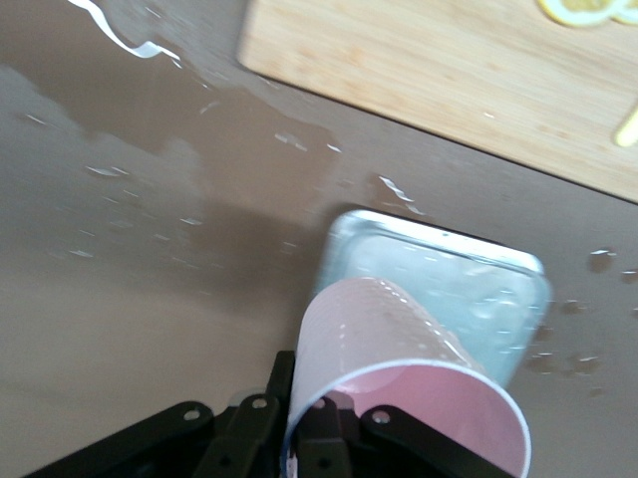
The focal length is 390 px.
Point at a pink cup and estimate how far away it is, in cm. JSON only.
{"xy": [371, 346], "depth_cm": 11.7}
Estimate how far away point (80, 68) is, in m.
0.23
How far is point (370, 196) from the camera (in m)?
0.26
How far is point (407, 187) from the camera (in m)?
0.26
